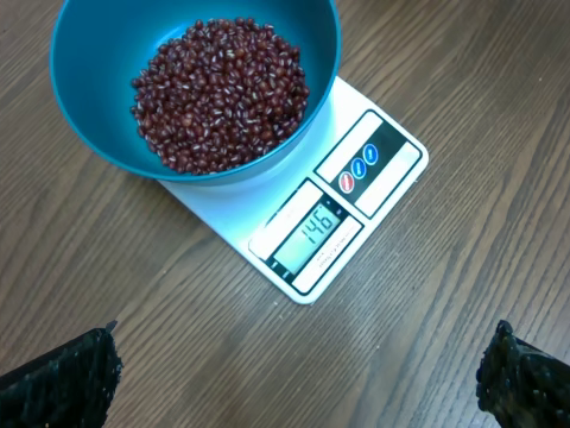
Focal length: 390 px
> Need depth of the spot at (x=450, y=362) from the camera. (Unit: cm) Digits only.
26.7
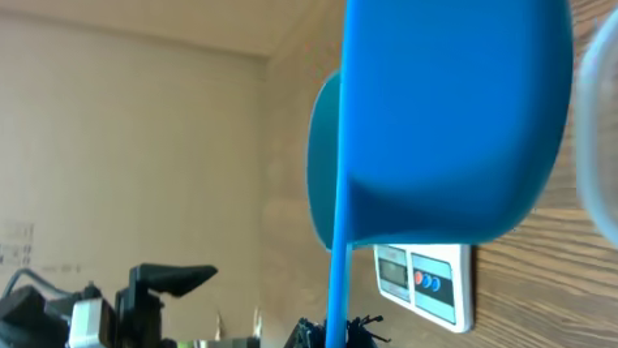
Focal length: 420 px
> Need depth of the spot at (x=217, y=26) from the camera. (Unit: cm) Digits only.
88.2
